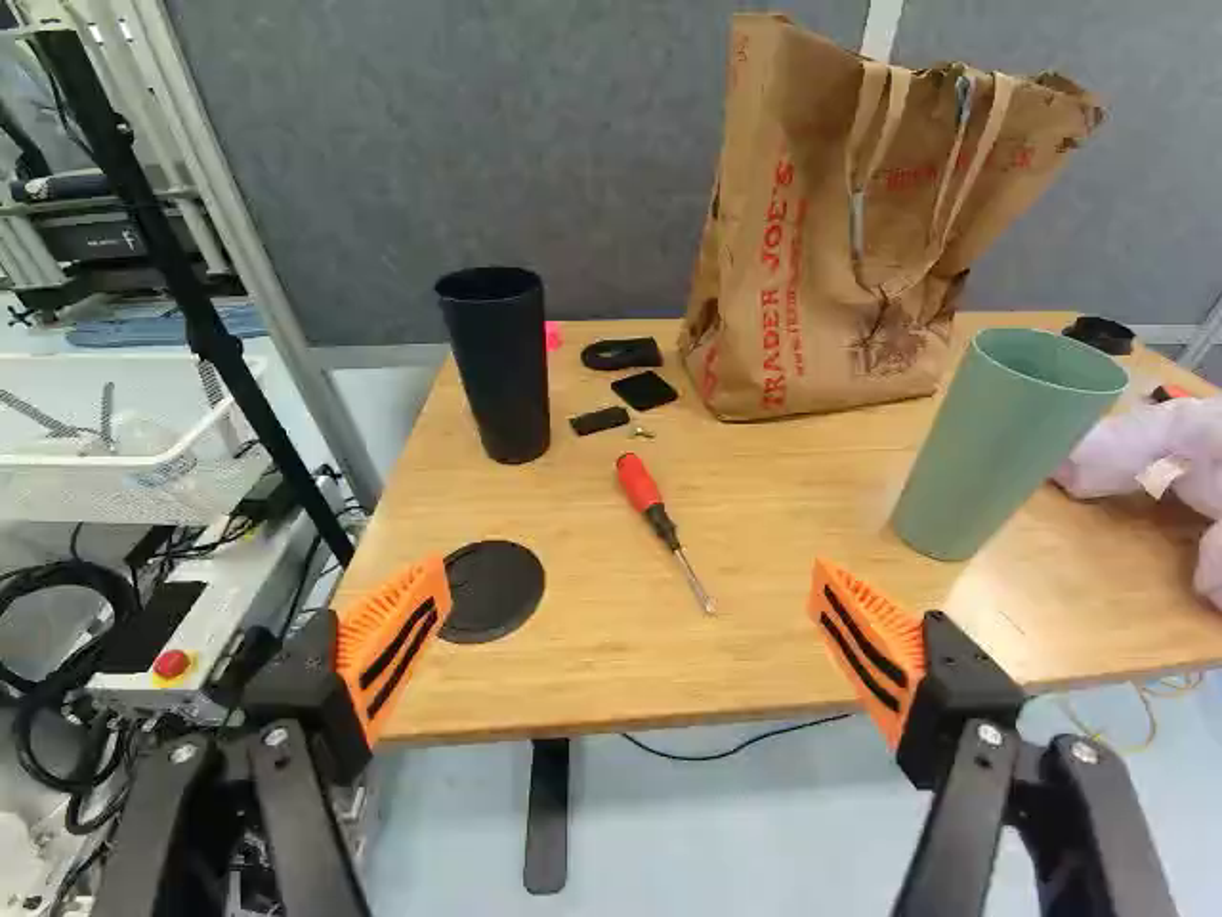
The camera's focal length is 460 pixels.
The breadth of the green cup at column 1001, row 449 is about 8.4 centimeters.
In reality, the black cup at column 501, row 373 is 7.6 centimeters wide.
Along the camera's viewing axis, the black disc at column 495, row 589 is 34.8 centimeters out.
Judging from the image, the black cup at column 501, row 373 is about 18.4 centimeters long.
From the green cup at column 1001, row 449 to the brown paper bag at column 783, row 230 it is 27.9 centimeters.
